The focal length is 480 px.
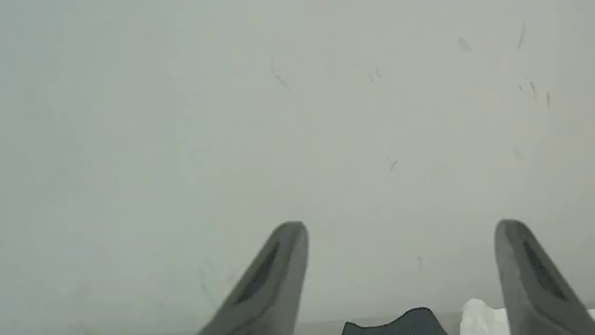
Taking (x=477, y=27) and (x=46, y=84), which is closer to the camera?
(x=477, y=27)

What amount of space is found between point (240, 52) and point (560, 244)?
42.9cm

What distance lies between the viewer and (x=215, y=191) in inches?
22.86

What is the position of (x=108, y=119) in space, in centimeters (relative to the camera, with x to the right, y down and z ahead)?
(-19.4, -5.1, 57.2)

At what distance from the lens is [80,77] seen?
562mm

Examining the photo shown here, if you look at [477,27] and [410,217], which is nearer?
[477,27]

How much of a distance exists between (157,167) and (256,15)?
20.1cm

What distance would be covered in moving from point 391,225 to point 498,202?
0.13 metres

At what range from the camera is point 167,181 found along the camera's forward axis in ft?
1.92

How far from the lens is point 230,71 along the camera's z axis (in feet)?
1.76

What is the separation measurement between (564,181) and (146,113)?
47.3 cm

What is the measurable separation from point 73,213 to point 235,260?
18.4 cm

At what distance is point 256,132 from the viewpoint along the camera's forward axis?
1.817 feet

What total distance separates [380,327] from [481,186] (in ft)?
0.69

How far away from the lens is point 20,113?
584mm

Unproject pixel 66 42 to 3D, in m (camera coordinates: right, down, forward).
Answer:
(-0.228, -0.127, 0.553)

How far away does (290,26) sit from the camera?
514mm

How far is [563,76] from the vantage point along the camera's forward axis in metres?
0.48

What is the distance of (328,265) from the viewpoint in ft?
1.93

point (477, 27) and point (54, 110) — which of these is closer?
point (477, 27)

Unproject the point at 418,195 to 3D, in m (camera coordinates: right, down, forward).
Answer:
(0.137, 0.033, 0.548)
